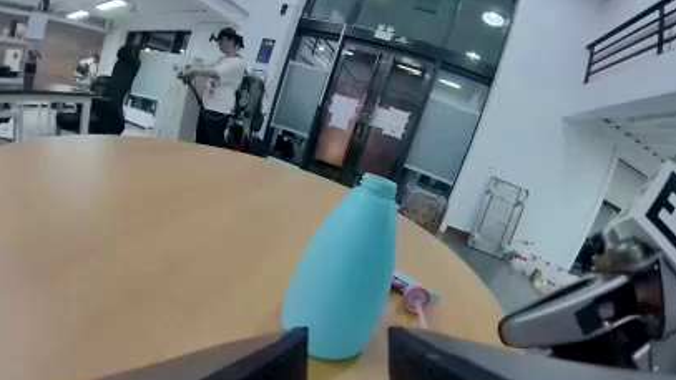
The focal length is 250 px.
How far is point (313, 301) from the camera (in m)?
0.203
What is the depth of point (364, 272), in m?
0.196
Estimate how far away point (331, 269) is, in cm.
19.8
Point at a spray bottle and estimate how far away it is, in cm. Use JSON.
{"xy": [347, 274], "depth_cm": 19.5}
